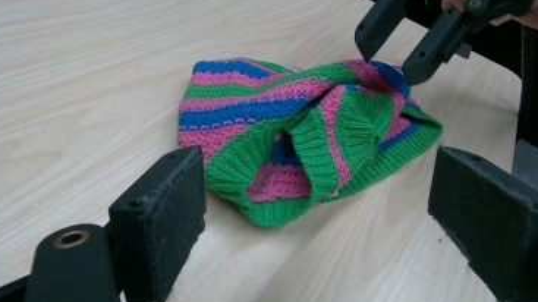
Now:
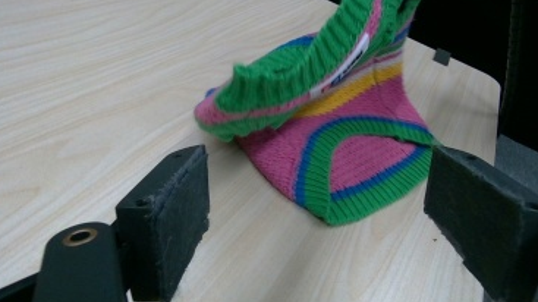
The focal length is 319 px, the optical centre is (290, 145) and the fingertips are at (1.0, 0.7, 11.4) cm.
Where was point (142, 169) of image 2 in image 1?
[160, 141]
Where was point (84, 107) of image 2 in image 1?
[106, 79]
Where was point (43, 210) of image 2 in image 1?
[64, 174]
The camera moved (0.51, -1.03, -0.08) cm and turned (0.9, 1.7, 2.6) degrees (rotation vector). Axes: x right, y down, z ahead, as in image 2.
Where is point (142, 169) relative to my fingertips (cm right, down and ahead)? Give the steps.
Same point in image 1: (160, 141)
Lens distortion: small
With the camera's turn undone = (160, 141) rotated by (-0.9, -1.7, -2.6) degrees = (149, 152)
Shift in y = 152 − 169 = -17 px
Pixels from centre = 152 − 145 = 7 px
Depth = (focal length × move down − pixels from centre × move ahead) ÷ shift = (319 × (-1.03) − 7 × (-0.08)) ÷ (-17) = (-328.57 − (-0.56)) ÷ (-17) = -328.01 ÷ (-17) = 19.3 cm
Right of the camera = (x − centre x) × depth ÷ focal length = (142 − 290) × 19.3 ÷ 319 = -9.0 cm
Down from the camera = (y − centre y) × depth ÷ focal length = (169 − 145) × 19.3 ÷ 319 = 1.5 cm
Offset = (right, down, depth) − fingertips = (-9.0, 1.5, 19.3) − (1.0, 0.7, 11.4) = (-10.0, 0.8, 7.9) cm
Would closing now pinch that exact spot? no
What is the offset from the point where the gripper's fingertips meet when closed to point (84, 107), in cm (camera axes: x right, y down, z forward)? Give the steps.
Same point in image 1: (106, 79)
Lens distortion: small
With the camera's turn undone = (106, 79) rotated by (-0.9, -1.7, -2.6) degrees = (91, 92)
Shift in y = 92 − 107 = -15 px
Pixels from centre = 92 − 145 = -53 px
Depth = (focal length × move down − pixels from centre × move ahead) ÷ shift = (319 × (-1.03) − (-53) × (-0.08)) ÷ (-15) = (-328.57 − 4.24) ÷ (-15) = -332.81 ÷ (-15) = 22.2 cm
Right of the camera ≈ -14.5 cm
Down from the camera ≈ -2.7 cm
Offset = (right, down, depth) − fingertips = (-14.5, -2.7, 22.2) − (1.0, 0.7, 11.4) = (-15.5, -3.4, 10.8) cm
Would closing now pinch that exact spot? no
